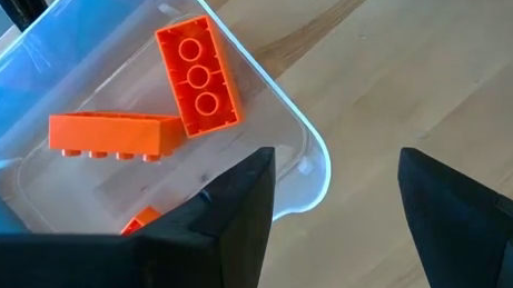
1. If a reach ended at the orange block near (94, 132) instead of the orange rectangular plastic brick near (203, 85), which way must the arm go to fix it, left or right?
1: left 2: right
2
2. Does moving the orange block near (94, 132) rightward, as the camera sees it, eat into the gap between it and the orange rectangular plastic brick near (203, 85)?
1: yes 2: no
1
